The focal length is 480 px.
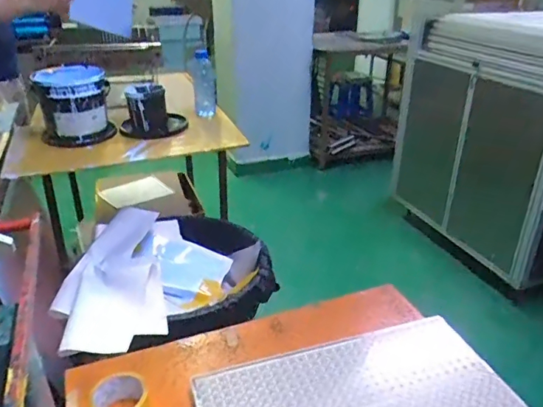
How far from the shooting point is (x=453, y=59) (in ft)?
6.357

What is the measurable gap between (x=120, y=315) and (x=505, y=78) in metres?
1.482

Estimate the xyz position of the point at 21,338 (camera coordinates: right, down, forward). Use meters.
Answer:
(-0.254, 0.137, 0.484)

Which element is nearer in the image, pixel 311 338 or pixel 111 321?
pixel 311 338

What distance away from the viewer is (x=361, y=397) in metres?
0.794

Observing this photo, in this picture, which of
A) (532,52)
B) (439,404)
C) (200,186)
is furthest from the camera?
(200,186)

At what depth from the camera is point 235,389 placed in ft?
2.673

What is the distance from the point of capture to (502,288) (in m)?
2.023

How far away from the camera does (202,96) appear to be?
1617 millimetres

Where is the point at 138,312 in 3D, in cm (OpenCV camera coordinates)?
(-31.4, 25.9, 112.6)

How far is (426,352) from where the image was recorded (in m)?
0.864

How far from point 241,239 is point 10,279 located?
864 mm

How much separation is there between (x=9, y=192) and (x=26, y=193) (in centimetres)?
7.7

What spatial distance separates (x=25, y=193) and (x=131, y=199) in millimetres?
537

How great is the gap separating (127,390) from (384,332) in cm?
47.4

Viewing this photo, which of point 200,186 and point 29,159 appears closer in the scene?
point 29,159

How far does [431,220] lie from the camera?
88.98 inches

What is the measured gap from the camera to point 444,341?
890 mm

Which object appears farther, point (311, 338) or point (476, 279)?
point (476, 279)

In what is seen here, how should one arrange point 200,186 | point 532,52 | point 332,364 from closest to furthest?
point 332,364
point 532,52
point 200,186

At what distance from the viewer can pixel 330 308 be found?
100.7 cm

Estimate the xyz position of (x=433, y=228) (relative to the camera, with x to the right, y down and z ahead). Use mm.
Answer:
(786, 120, 2313)

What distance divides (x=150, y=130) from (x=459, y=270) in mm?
1479
